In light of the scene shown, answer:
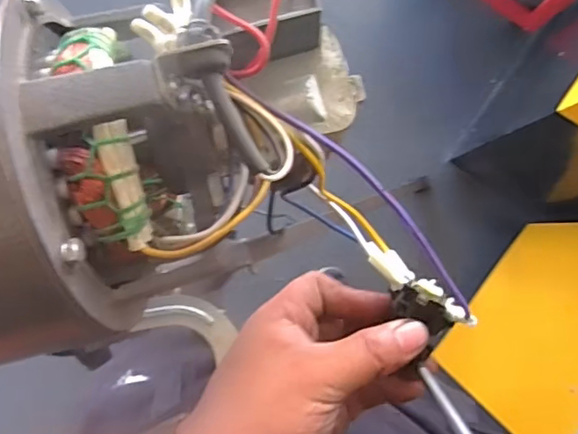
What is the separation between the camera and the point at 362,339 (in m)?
0.270

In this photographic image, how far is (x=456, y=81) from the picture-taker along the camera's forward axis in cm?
131.2

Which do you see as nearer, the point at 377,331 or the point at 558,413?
the point at 377,331

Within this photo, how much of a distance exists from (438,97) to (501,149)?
21.2 cm

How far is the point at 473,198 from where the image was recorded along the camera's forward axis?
1.286 meters

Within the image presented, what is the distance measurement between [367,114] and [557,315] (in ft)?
2.568

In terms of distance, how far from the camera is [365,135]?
4.879ft

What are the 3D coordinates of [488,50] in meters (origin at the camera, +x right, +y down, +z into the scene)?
(0.461, -0.385, 1.260)

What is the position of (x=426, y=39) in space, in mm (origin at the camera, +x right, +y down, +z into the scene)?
(338, -438, 1346)

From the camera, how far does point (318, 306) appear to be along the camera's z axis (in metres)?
0.304

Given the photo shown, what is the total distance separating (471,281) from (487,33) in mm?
577

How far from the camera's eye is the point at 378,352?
26.6cm

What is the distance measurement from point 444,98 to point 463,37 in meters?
0.149

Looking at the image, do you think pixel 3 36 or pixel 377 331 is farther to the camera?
pixel 377 331

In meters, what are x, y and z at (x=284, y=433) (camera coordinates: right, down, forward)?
(-0.002, 0.090, 0.245)

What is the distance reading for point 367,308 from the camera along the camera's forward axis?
0.304 m

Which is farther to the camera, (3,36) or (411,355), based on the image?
(411,355)

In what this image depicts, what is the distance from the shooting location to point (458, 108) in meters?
1.313

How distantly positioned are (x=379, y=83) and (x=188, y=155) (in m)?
1.292

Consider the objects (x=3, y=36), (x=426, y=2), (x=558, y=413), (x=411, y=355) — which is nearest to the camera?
(x=3, y=36)

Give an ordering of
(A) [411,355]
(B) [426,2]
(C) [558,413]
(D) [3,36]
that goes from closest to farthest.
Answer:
(D) [3,36], (A) [411,355], (C) [558,413], (B) [426,2]

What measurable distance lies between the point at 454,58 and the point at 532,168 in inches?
12.45

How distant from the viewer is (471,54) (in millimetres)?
1283
